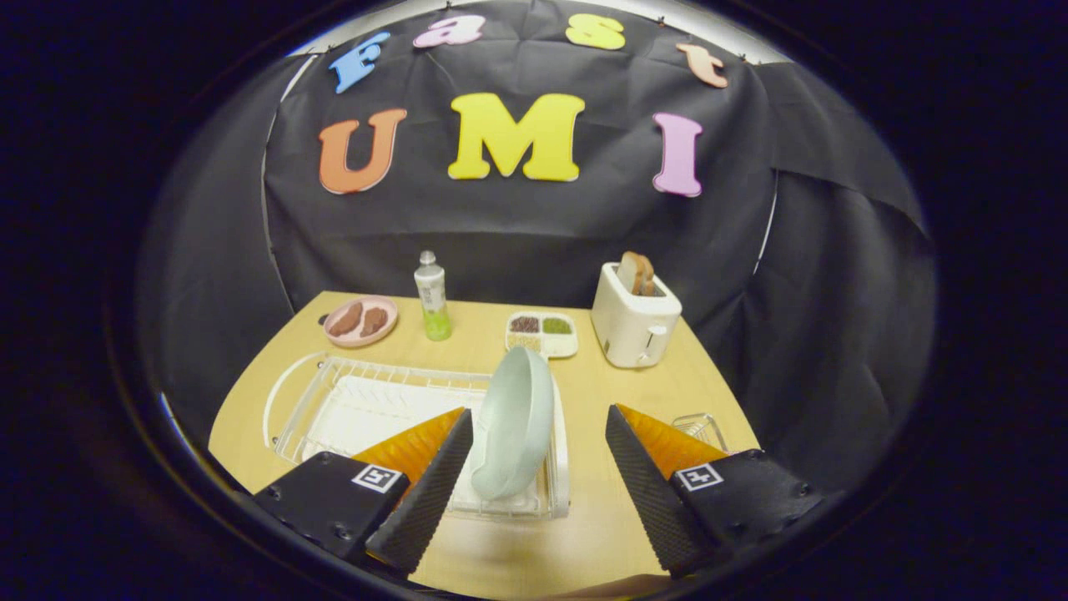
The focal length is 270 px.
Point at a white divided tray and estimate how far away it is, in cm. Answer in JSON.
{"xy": [541, 332], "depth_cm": 59.5}
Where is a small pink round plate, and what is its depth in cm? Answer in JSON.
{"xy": [360, 320], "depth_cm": 55.6}
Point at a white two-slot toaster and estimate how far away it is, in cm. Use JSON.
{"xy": [633, 315], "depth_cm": 45.3}
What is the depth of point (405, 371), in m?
0.384
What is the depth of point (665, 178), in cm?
61.6
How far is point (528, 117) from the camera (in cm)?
52.7
